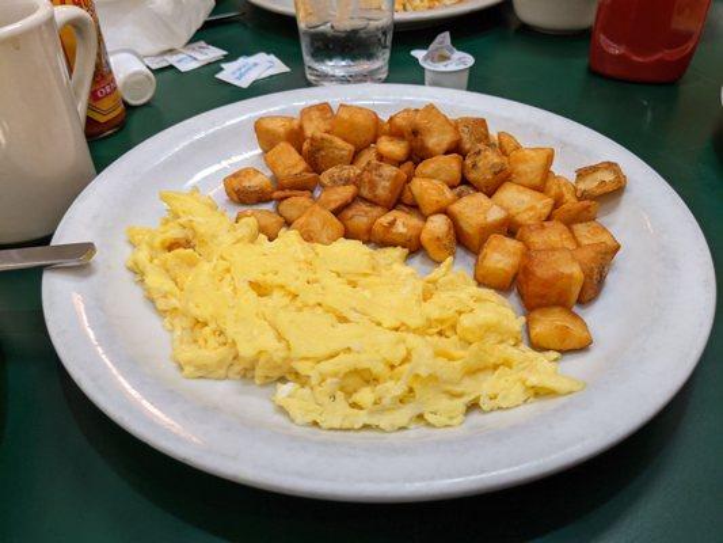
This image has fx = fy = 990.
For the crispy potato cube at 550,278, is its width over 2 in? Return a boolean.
false

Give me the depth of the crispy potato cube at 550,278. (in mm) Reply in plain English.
Looking through the camera, the crispy potato cube at 550,278 is about 428 mm away.

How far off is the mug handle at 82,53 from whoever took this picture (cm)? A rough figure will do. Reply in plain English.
In camera coordinates, the mug handle at 82,53 has a depth of 51 cm.

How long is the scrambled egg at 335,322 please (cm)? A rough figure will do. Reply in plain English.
The length of the scrambled egg at 335,322 is about 20 cm.

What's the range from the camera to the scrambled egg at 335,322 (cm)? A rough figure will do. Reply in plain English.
The depth of the scrambled egg at 335,322 is 42 cm.

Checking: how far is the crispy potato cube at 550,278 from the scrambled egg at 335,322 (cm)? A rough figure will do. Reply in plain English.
As the crow flies, the crispy potato cube at 550,278 to the scrambled egg at 335,322 is 9 cm.

